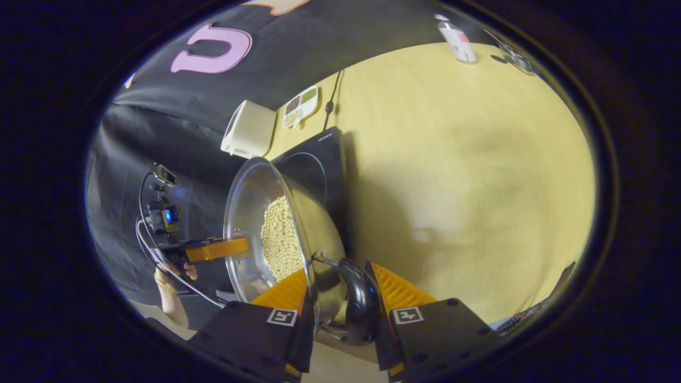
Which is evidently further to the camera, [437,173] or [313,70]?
[313,70]

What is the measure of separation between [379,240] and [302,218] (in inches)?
5.36

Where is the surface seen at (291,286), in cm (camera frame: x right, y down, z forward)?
(-3.1, 6.3, 8.7)

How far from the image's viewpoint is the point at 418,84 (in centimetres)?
20.0

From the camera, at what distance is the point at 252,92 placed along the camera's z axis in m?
0.41

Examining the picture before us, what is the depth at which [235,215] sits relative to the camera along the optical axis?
0.26 m

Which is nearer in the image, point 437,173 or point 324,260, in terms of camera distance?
point 324,260

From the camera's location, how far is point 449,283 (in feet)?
0.46

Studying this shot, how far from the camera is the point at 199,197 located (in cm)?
64.1

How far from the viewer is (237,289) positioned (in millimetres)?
209

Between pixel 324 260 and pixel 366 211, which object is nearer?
pixel 324 260

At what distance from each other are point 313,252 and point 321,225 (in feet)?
0.09

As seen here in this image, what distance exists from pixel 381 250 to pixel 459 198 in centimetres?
12.0

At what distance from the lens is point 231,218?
0.26 m

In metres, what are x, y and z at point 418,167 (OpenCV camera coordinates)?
(0.096, -0.040, 0.194)

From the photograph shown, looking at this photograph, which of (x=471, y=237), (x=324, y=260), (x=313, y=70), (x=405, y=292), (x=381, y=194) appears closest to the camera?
(x=405, y=292)

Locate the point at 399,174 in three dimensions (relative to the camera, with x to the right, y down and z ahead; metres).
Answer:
(0.075, -0.030, 0.208)

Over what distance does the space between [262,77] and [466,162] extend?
56.6cm

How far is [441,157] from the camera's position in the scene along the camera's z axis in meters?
0.18

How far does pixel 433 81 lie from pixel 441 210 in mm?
229

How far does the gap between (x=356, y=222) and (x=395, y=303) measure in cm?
16.9

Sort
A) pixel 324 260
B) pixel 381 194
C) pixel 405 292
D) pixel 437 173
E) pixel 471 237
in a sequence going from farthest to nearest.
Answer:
pixel 381 194
pixel 437 173
pixel 471 237
pixel 324 260
pixel 405 292

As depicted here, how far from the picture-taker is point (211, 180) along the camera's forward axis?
69.6cm
